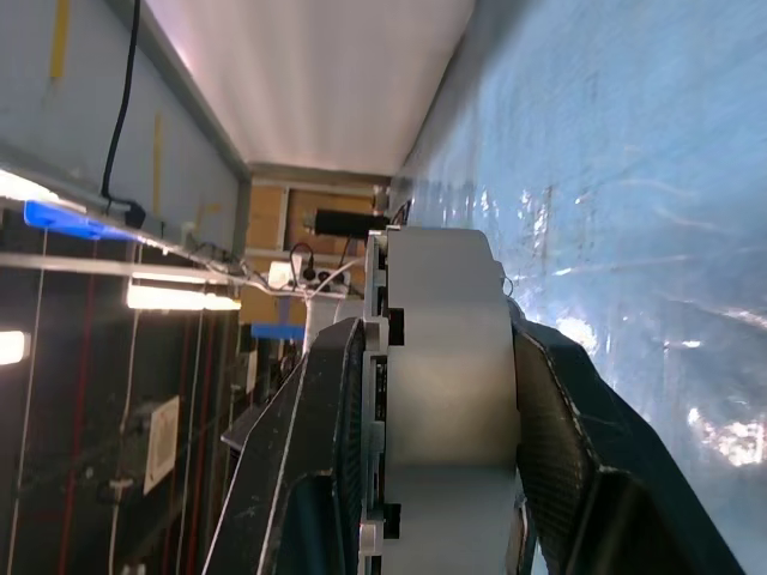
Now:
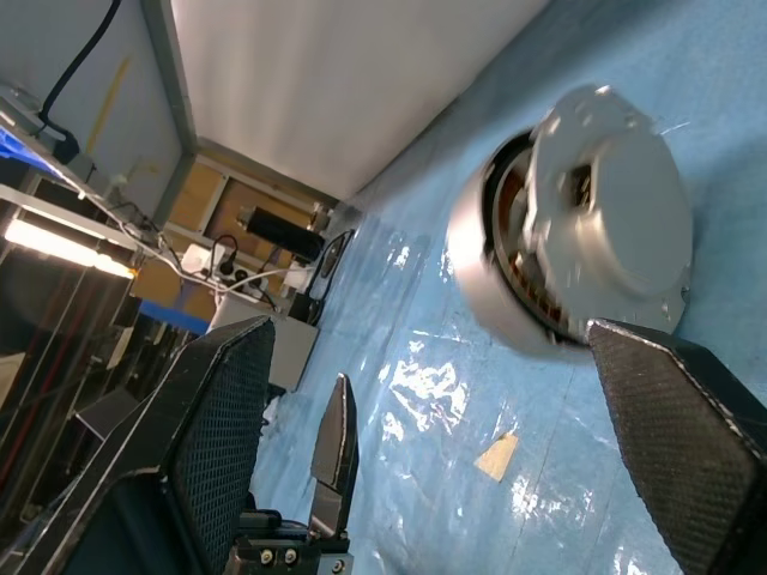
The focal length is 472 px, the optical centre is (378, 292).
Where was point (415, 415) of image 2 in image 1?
hidden
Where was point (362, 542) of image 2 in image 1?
hidden
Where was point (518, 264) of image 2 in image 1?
moved
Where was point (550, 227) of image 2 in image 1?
moved
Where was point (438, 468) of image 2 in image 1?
hidden
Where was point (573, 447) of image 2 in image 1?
[637, 357]
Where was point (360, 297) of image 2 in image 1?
hidden
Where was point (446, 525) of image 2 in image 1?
hidden
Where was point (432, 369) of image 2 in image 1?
hidden
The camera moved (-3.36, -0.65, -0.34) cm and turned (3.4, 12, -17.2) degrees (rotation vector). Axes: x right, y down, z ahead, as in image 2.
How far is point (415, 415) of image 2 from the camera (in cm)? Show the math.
Same point in image 1: hidden, so can't triangulate
Depth by eye ≈ 34.1 cm
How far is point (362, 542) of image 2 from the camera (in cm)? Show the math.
Same point in image 1: hidden, so can't triangulate
Depth by eye ≈ 33.4 cm
